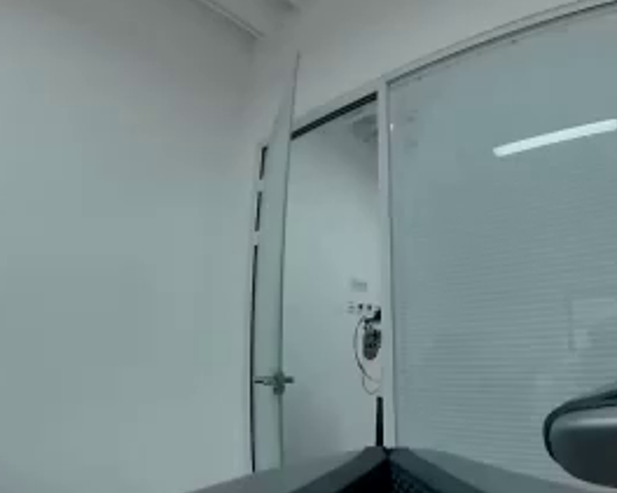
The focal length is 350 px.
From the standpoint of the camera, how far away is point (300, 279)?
1.67 metres

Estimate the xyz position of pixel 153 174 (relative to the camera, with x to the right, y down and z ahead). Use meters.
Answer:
(-0.790, -0.371, 1.787)

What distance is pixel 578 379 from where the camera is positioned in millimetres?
760

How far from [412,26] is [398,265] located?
1109mm

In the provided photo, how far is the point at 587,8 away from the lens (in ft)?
2.96

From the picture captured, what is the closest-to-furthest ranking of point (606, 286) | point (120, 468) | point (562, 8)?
point (606, 286) → point (562, 8) → point (120, 468)

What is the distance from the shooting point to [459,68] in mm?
1248

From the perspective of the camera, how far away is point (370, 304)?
4.432ft

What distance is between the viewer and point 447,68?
128.7 cm

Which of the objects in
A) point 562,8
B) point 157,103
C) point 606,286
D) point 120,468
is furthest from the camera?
point 157,103

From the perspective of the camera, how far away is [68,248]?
146.2cm

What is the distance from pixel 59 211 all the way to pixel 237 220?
3.008 feet

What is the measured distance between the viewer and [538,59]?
1021 millimetres

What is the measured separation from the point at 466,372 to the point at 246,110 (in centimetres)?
201.5

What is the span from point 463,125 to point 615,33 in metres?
0.64

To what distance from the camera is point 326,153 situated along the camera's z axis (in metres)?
1.72

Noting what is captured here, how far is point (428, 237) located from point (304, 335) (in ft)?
2.39

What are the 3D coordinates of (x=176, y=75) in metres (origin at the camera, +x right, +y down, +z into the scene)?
(-0.773, -0.974, 1.962)

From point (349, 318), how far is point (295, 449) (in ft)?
2.26

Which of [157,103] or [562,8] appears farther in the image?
[157,103]

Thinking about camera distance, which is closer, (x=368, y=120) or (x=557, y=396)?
(x=557, y=396)

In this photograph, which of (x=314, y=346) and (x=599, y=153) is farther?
(x=314, y=346)

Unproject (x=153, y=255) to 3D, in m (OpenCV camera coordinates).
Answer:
(-0.755, 0.036, 1.707)
